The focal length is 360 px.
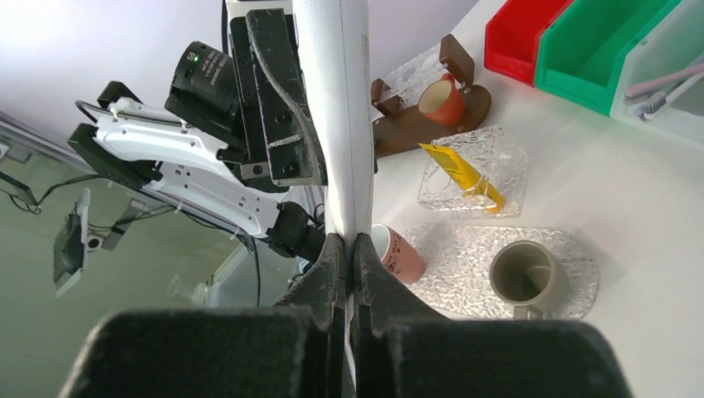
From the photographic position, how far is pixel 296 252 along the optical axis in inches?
25.28

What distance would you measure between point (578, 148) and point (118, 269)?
1.142 meters

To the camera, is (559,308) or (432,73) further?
(432,73)

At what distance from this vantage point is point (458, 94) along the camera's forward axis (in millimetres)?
541

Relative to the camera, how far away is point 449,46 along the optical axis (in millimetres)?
596

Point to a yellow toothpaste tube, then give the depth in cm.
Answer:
(461, 171), 39.9 cm

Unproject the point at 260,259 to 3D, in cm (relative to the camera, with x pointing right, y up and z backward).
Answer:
(-24.4, -15.7, -92.4)

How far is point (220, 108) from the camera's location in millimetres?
280

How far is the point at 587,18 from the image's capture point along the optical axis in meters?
0.445

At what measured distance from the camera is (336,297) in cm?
8.5

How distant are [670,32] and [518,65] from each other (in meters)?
0.183

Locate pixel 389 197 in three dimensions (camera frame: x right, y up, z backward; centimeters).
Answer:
(6.3, 0.3, -64.7)

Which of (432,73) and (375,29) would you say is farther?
(375,29)

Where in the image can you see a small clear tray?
[508, 165]

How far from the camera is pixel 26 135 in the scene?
741mm

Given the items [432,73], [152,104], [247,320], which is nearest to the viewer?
[247,320]

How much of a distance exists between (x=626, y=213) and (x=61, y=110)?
0.987 meters

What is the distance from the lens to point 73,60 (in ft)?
2.274

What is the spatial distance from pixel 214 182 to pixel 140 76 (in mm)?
378
